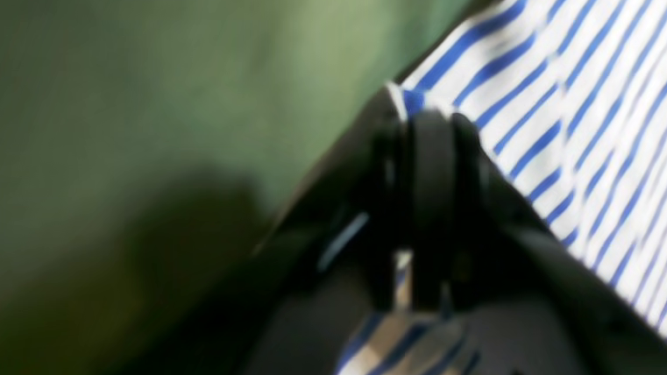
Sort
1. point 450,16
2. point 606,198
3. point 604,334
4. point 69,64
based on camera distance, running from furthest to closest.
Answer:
1. point 606,198
2. point 450,16
3. point 69,64
4. point 604,334

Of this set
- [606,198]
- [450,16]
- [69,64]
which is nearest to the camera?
[69,64]

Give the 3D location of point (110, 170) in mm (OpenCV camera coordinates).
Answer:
(-61, -5, 146)

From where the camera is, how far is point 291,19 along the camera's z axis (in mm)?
166

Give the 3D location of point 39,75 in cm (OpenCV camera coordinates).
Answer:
(-7.6, -3.0, 13.8)

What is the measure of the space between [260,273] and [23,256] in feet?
0.316

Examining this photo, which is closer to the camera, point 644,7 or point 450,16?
point 450,16

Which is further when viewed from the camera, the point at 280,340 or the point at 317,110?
the point at 317,110

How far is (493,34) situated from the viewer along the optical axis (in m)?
0.199

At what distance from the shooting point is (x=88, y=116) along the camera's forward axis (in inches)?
5.64

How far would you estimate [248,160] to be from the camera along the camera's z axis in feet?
0.533

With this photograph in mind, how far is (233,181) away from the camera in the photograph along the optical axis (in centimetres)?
16.1

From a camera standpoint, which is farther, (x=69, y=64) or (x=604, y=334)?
(x=69, y=64)

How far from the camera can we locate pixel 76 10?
14.1cm

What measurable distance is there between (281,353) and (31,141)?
108mm

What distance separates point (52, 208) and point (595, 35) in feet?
0.827

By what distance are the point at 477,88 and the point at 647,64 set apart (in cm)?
14.4

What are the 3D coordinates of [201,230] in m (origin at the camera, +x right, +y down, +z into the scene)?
(-0.040, 0.013, 0.157)

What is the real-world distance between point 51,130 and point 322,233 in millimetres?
97

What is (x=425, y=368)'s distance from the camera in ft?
0.640

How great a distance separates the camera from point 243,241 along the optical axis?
0.162 metres

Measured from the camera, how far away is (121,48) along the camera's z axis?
14.6 centimetres
